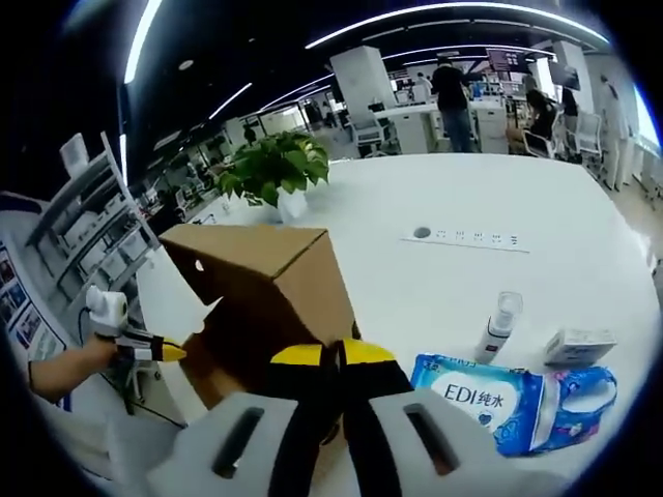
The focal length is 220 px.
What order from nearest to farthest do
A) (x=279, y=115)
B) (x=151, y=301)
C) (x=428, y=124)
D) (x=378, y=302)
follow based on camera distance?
(x=378, y=302) < (x=151, y=301) < (x=428, y=124) < (x=279, y=115)

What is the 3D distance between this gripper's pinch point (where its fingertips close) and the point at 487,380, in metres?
0.189

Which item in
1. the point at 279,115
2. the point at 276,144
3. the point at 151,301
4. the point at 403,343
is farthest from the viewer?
the point at 279,115

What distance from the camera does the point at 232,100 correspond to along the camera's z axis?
481.0 cm

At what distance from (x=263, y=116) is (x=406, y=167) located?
6.098m

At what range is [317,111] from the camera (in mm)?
5325

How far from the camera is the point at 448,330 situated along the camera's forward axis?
0.871ft

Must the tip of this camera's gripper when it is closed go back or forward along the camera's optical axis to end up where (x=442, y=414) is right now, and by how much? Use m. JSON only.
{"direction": "back", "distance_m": 0.084}

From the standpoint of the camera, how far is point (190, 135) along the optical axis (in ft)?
15.692

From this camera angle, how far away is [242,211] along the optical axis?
103.0 centimetres

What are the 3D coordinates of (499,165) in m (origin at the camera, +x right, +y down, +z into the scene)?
(0.607, -0.290, 0.579)

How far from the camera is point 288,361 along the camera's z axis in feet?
0.274

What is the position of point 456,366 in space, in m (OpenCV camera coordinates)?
(0.140, 0.137, 0.190)

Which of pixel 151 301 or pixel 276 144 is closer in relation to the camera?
pixel 276 144

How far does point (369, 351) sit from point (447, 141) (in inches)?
124.17

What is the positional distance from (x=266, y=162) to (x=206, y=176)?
625.7cm

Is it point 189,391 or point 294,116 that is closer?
point 189,391

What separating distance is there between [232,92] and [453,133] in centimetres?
510.9

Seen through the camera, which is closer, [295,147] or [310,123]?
[295,147]

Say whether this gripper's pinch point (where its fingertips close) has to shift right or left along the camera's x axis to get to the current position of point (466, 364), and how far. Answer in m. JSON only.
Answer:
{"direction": "right", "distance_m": 0.140}

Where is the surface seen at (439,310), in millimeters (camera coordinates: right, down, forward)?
(166, 101, 298)

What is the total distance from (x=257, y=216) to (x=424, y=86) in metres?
5.141

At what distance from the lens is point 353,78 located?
4163mm

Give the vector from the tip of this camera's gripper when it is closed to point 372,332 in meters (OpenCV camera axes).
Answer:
(0.050, 0.080, 0.184)

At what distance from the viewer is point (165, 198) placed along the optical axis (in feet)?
15.717

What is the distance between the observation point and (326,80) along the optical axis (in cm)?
467.9

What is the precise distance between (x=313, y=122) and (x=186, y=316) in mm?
6224
